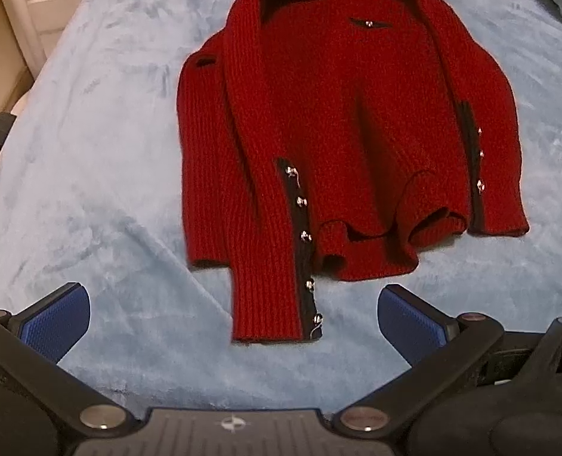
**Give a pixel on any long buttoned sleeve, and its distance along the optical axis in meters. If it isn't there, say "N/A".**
column 280, row 259, 0.36 metres

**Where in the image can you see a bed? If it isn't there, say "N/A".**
column 83, row 152

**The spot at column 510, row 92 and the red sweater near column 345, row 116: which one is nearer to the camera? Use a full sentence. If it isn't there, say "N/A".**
Of the two, the spot at column 510, row 92 and the red sweater near column 345, row 116, the one nearest the camera is the red sweater near column 345, row 116.

